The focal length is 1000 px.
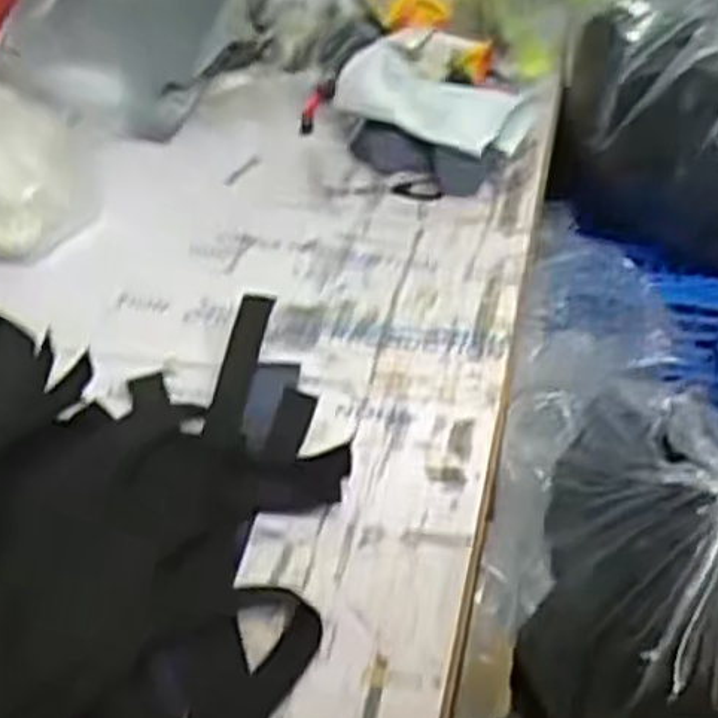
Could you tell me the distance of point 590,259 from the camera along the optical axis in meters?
1.001

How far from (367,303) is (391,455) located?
157 millimetres

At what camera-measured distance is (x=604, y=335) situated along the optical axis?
39.82 inches

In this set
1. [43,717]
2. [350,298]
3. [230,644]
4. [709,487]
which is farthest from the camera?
[709,487]

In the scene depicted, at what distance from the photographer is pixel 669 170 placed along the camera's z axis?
939 millimetres

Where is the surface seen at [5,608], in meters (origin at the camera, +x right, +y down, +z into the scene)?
(-0.165, 0.116, 0.453)

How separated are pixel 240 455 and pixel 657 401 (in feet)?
1.762

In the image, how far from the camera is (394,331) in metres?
0.692

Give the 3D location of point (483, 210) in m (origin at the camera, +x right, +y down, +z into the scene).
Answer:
(0.100, -0.118, 0.814)

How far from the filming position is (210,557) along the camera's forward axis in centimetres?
51.5

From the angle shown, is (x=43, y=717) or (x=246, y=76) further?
(x=246, y=76)

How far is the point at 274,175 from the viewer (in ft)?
2.813

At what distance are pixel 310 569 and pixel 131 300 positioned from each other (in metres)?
0.308

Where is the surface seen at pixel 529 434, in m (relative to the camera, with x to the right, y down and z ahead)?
(0.165, 0.073, 0.959)

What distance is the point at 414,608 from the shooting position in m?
0.498

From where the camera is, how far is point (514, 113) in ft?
2.785

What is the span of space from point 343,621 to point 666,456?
433 millimetres

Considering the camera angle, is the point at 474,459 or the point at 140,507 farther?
the point at 474,459

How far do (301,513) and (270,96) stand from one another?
0.507m

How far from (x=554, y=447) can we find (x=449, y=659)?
0.515 m

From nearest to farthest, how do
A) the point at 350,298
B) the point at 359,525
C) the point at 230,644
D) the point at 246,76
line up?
the point at 230,644 < the point at 359,525 < the point at 350,298 < the point at 246,76

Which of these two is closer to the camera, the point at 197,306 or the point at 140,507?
the point at 140,507

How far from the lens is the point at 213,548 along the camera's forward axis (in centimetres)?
51.9
